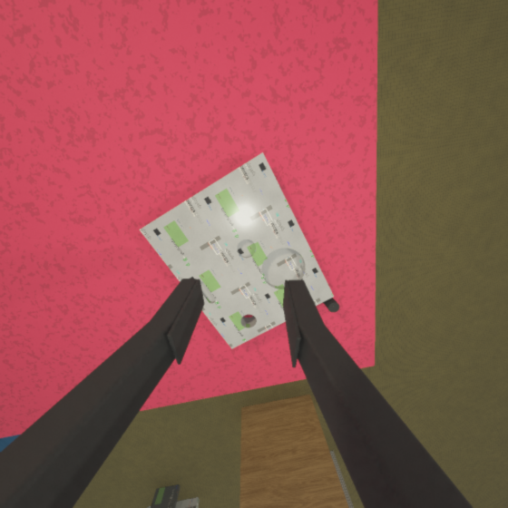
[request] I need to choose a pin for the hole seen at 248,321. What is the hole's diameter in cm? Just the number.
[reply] 2.0
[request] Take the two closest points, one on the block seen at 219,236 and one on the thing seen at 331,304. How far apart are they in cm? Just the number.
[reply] 0.5
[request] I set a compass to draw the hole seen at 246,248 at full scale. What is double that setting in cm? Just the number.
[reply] 2.1
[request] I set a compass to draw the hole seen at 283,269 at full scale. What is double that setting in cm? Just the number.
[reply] 5.0
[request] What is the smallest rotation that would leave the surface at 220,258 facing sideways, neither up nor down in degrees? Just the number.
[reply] 90
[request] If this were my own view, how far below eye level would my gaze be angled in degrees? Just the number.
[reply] 74
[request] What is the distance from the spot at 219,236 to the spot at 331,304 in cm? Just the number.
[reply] 15.6
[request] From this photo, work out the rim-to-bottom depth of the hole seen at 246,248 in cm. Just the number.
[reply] 0.4
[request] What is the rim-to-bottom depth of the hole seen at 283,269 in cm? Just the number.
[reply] 0.8
